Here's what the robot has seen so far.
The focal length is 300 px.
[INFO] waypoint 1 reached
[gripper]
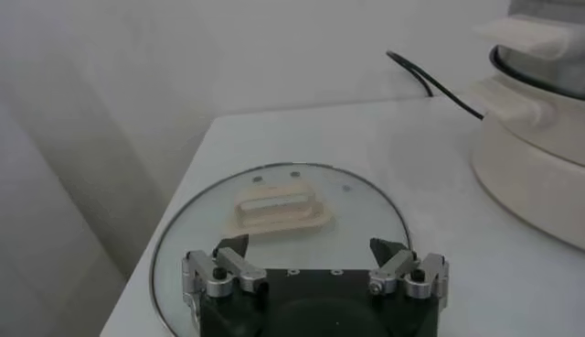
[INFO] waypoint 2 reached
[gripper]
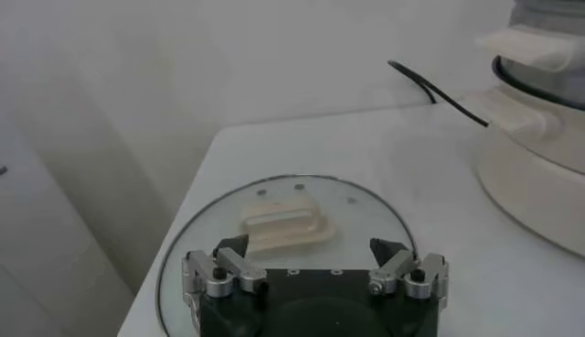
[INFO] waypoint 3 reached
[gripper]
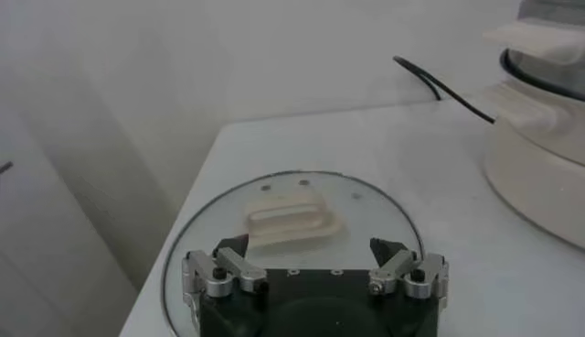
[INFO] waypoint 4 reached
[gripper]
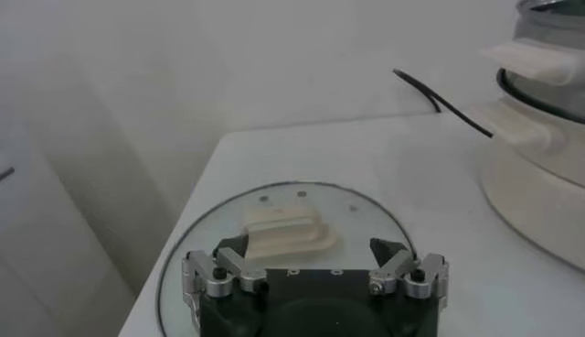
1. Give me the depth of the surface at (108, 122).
64.7 cm
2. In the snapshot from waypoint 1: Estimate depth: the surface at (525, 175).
30.4 cm
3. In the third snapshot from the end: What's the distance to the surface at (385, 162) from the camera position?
46.3 cm
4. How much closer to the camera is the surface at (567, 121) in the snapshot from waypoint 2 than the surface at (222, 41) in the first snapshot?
30.8 cm
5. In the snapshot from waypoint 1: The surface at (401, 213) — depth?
34.7 cm
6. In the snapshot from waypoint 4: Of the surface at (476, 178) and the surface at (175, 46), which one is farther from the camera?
The surface at (175, 46)
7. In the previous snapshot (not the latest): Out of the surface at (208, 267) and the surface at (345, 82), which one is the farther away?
The surface at (345, 82)
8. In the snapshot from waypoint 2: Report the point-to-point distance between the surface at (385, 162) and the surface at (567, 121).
23.2 cm
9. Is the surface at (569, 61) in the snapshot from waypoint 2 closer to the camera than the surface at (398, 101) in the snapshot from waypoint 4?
Yep
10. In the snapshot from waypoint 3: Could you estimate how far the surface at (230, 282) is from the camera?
14.9 cm
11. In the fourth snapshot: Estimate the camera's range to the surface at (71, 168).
71.8 cm
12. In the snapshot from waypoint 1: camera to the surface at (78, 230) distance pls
60.9 cm
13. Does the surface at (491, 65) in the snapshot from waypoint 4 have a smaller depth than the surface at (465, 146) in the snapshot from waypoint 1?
Nope
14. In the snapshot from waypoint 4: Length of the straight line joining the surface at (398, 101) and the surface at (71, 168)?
77.0 cm
